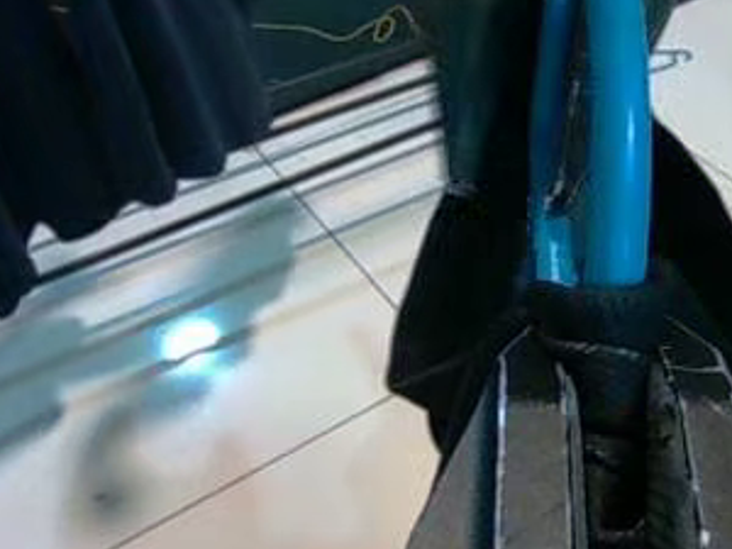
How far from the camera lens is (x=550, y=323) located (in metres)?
0.092

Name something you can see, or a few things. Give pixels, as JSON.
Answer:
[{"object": "blue hanger", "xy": [594, 120]}]

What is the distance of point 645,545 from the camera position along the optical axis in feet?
0.256

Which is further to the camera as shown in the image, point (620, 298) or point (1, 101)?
point (1, 101)

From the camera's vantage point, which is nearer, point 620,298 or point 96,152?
point 620,298

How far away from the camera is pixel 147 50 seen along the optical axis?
1098 millimetres

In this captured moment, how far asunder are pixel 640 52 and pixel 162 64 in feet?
3.480

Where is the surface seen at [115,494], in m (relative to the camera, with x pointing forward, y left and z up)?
(1.162, 0.268, -0.238)

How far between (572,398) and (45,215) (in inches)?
44.32

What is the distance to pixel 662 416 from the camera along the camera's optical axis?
8.4 centimetres

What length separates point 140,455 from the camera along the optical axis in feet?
3.926

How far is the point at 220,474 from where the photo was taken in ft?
3.859

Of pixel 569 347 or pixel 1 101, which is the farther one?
pixel 1 101

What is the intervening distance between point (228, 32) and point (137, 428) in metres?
0.472

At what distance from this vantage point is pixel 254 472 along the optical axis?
1180 millimetres

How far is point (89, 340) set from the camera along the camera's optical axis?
4.363ft

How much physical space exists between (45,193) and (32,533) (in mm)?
360

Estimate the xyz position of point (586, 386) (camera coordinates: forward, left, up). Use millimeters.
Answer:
(89, -20, -10)
